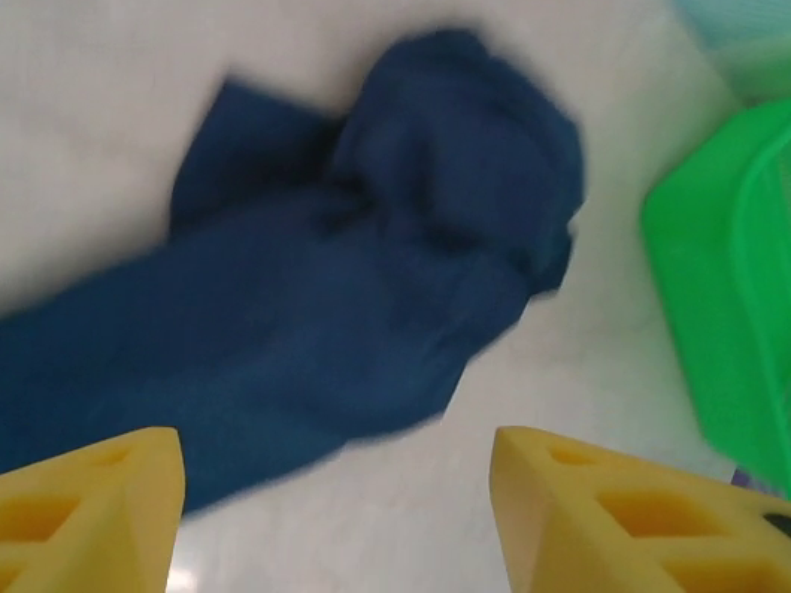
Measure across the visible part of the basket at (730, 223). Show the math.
Actual span ≈ 31.2 cm
Edge pixels: (729, 121), (729, 454)
Span in pixels = 454 - 121 = 333 px
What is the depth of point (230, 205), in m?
0.316
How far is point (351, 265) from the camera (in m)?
0.313
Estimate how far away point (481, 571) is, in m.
0.449
